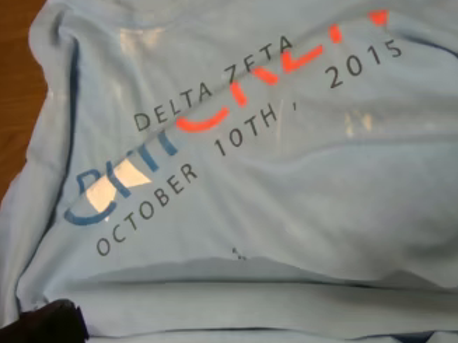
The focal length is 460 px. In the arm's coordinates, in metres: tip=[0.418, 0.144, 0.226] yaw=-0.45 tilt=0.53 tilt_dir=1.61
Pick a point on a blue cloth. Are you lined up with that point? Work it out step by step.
Blue cloth: at (373, 210)
Going straight down, the gripper lands at: (387, 221)
Offset right in the image ≈ -0.010 m
Offset up in the image ≈ 0.007 m
Image right, in the arm's axes = (cos(yaw), sin(yaw)) = (cos(-0.45), sin(-0.45)) = (0.900, -0.435)
Image up, in the arm's axes = (-sin(yaw), cos(yaw)) = (0.435, 0.900)
Move = offset right × image right + offset up × image up = -0.010 × (0.900, -0.435) + 0.007 × (0.435, 0.900) = (-0.006, 0.011) m
Target = tip + move = (0.418, 0.144) + (-0.006, 0.011) = (0.412, 0.155) m
Distance to move = √((-0.006)² + 0.011²) = 0.013 m
Lined up (within 0.02 m)? 0.013 < 0.02, so yes
